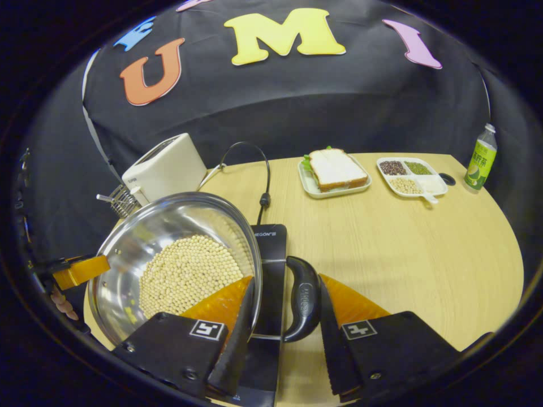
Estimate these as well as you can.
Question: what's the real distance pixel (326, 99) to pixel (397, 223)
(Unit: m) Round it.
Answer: 0.44 m.

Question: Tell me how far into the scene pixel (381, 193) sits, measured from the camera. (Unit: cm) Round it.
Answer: 33 cm.

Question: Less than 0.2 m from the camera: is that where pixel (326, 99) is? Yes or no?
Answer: No.

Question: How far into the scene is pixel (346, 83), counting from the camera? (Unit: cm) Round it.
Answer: 40 cm.

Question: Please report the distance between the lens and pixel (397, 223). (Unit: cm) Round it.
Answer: 26 cm.

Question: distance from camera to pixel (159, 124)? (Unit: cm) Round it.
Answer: 51 cm.

